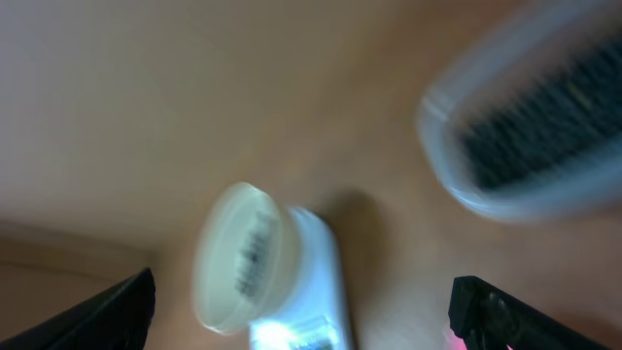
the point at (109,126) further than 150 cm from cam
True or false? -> False
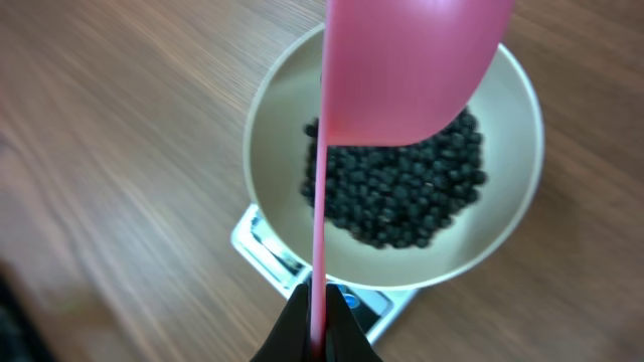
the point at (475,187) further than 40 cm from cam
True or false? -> False
